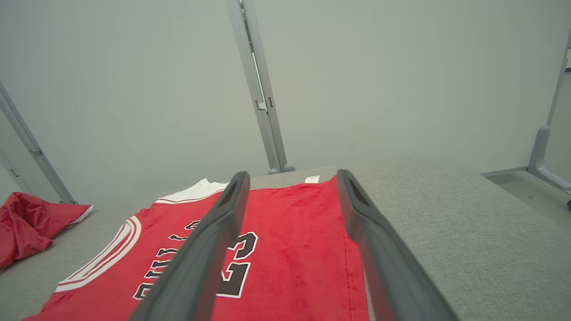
true distance point 412,12 to point 440,180	50 centimeters
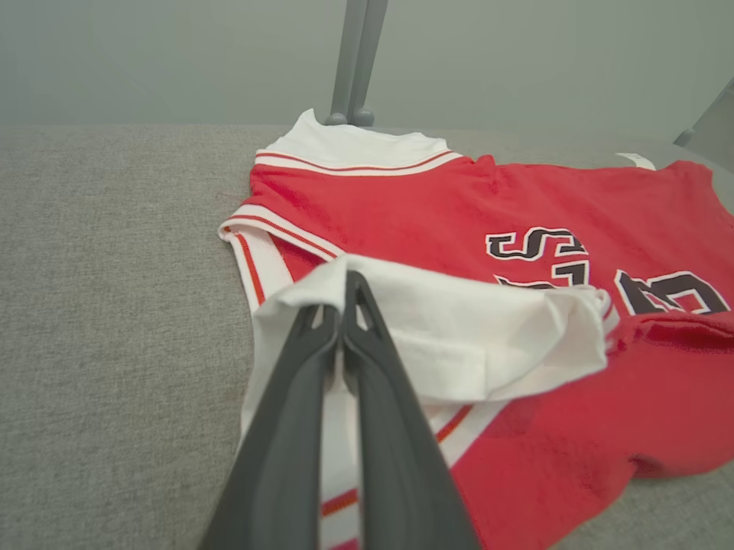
true distance point 537,414 to point 190,495	13 centimeters
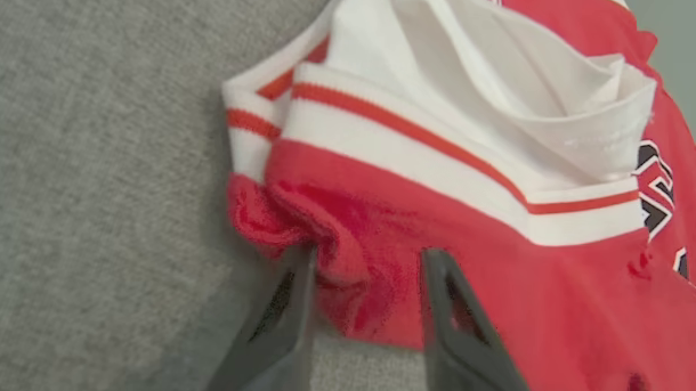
true distance point 147,27 to point 646,294	19 centimeters
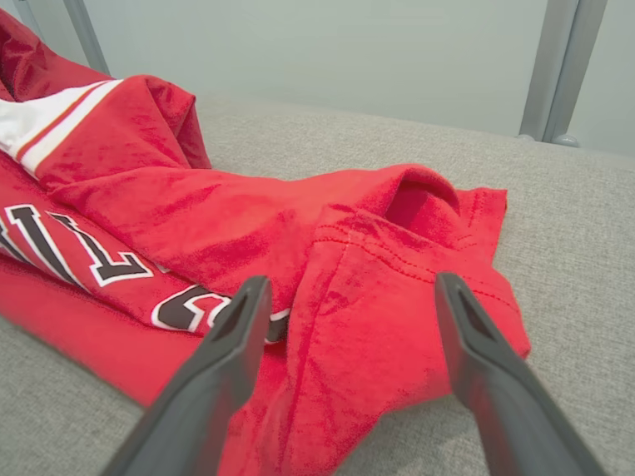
true distance point 607,333 to point 297,231	14 centimeters
